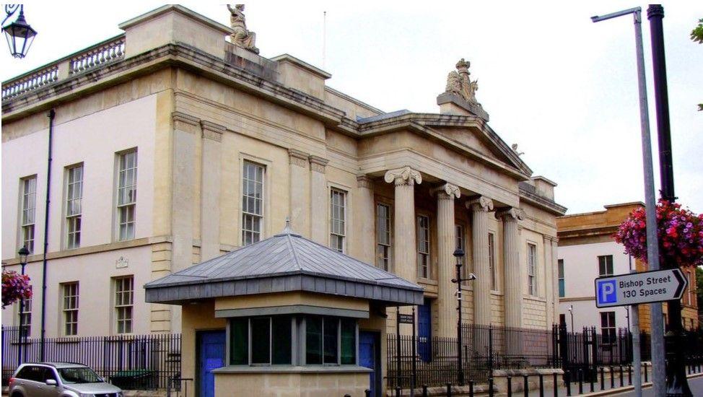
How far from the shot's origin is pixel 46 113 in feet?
99.1

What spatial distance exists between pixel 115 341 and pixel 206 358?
7368mm

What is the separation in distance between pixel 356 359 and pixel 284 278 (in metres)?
2.78

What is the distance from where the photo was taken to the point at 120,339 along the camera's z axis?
24.8 m

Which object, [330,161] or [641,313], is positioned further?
[641,313]

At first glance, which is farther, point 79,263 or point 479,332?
point 479,332

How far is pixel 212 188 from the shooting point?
89.9 ft

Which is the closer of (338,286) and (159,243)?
(338,286)

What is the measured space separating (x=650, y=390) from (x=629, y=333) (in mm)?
13348

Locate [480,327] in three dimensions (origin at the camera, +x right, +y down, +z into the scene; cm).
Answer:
(501, 501, 3297)

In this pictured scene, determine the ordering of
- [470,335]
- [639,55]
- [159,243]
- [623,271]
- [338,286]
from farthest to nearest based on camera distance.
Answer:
1. [623,271]
2. [470,335]
3. [159,243]
4. [338,286]
5. [639,55]

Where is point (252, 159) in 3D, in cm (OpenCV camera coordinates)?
(-344, -134, 2942)

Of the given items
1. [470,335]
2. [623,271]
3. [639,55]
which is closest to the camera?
[639,55]

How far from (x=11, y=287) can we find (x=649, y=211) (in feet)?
56.4

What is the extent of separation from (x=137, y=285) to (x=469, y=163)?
17364 mm

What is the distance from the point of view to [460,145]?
36.2 meters

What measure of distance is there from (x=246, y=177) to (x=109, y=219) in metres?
4.83

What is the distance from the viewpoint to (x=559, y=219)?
63.3 m

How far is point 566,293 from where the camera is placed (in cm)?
6153

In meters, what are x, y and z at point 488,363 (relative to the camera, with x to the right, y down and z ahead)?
(5.41, 6.53, 33.56)

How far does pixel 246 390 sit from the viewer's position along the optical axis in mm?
16562

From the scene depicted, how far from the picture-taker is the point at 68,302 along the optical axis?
28391 mm

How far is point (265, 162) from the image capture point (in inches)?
1180
